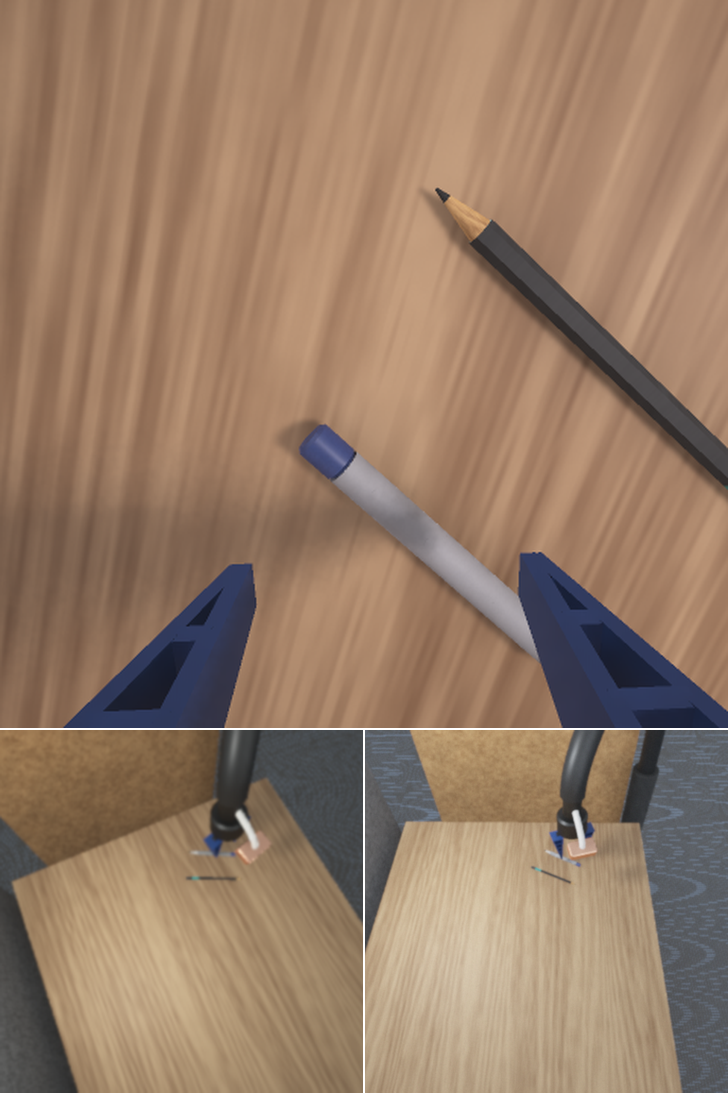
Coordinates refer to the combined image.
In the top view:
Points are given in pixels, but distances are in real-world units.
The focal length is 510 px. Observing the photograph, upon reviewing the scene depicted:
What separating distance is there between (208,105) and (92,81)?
0.087 feet

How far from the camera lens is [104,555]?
15.2 centimetres

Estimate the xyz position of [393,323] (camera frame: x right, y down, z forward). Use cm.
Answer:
(0.8, -1.0, 12.9)

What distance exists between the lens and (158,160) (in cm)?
12.3

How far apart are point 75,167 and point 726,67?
15.3 cm

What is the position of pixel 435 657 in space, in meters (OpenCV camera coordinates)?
(0.023, 0.090, 0.154)

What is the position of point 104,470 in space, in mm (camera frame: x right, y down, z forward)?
(-72, 30, 145)

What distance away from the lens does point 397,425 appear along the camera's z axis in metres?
0.136

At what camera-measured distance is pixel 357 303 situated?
0.129 meters

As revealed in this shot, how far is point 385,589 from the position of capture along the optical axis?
0.488 ft

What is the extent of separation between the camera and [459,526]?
0.142m

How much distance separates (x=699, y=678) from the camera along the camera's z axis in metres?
0.150

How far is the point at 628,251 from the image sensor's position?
121 millimetres

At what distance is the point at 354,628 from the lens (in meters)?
0.153
